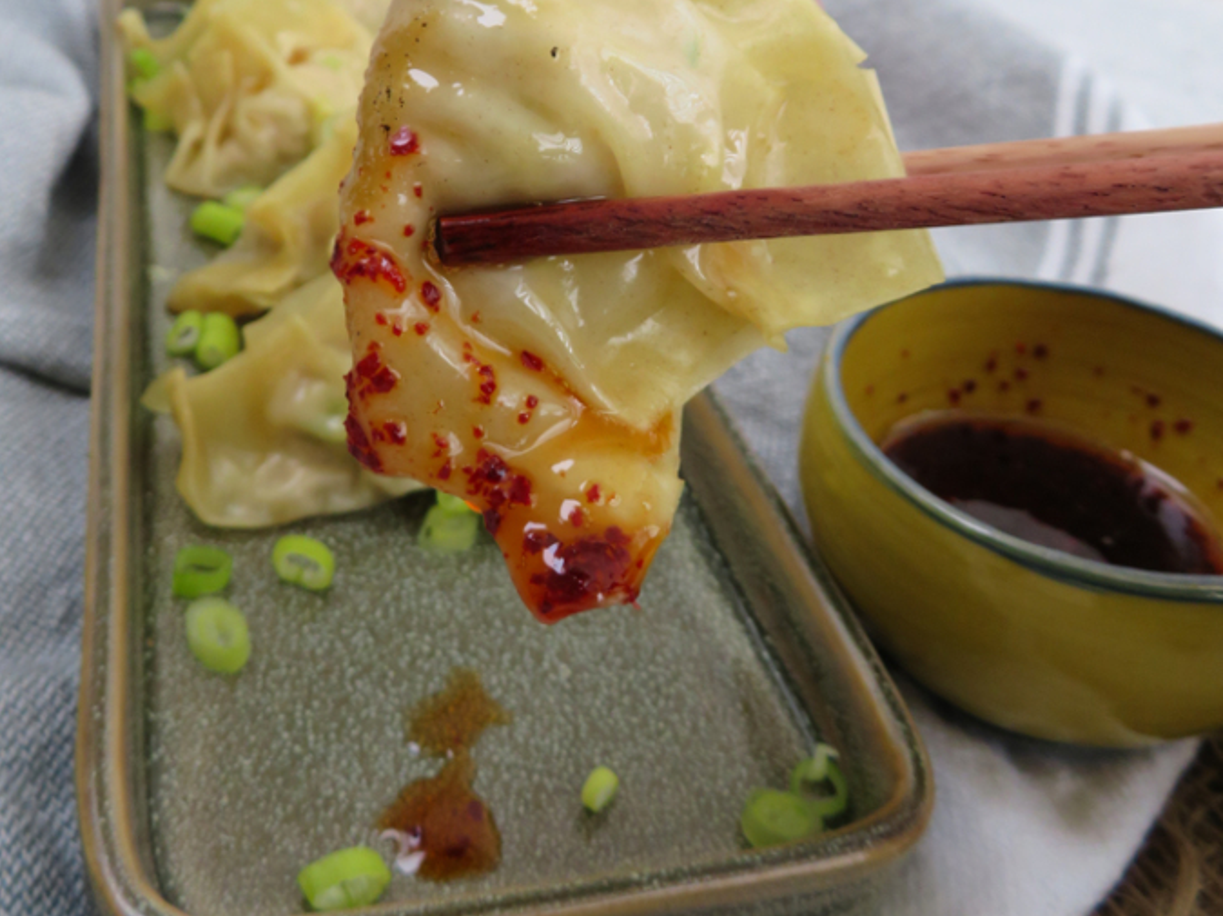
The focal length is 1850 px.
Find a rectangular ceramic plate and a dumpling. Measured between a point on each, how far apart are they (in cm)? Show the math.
Rectangular ceramic plate: pixel (381, 653), depth ≈ 25.2 cm
Dumpling: pixel (594, 102), depth ≈ 19.5 cm
Gap in the image plane ≈ 7.5 cm
Depth gap = 25.2 - 19.5 = 5.7 cm
Distance = √(gap in the image plane² + depth gap²) = √(7.5² + 5.7²) = 9.4 cm
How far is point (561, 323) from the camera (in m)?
0.201
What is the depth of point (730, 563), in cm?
26.7
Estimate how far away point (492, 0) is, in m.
0.193
